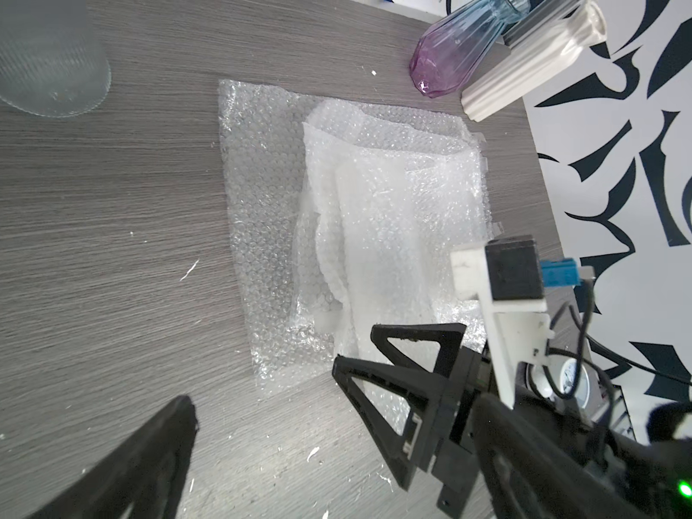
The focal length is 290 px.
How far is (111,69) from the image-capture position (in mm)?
253

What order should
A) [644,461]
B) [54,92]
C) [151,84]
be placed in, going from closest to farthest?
1. [644,461]
2. [54,92]
3. [151,84]

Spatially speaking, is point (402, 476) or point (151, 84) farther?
point (151, 84)

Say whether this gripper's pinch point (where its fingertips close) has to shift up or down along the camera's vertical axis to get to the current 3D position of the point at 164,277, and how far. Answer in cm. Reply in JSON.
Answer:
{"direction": "up", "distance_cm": 3.2}

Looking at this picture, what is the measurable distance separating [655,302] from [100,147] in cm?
87.5

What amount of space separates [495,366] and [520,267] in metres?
0.053

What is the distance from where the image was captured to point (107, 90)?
249mm

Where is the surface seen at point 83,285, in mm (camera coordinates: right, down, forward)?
(-215, 20, 225)

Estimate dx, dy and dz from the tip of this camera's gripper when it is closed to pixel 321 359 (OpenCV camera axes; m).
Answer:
(-0.021, 0.054, 0.222)

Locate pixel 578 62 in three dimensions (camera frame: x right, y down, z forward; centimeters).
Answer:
(45.7, -36.6, 58.8)

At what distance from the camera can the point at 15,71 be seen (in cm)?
18.5

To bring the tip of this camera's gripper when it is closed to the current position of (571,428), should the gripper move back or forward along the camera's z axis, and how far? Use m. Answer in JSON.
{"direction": "forward", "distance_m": 0.075}

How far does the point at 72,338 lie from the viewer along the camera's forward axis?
0.218m

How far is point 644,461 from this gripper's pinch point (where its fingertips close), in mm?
154

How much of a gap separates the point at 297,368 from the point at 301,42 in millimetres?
376

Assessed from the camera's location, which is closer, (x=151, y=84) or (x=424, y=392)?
(x=424, y=392)

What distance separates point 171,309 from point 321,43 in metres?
0.364

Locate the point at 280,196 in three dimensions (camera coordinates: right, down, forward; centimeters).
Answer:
(-7.4, -6.7, 32.0)

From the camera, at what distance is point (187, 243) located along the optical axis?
0.268 meters

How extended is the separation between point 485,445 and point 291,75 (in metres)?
0.388

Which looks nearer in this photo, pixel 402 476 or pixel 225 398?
pixel 402 476

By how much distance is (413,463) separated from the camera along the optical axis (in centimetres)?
16.4

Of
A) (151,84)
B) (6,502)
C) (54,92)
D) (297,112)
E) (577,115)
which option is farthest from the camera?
(577,115)

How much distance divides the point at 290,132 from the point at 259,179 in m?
0.071

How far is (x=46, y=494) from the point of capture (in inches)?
7.91

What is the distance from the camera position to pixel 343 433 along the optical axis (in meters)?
0.324

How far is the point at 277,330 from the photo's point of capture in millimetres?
297
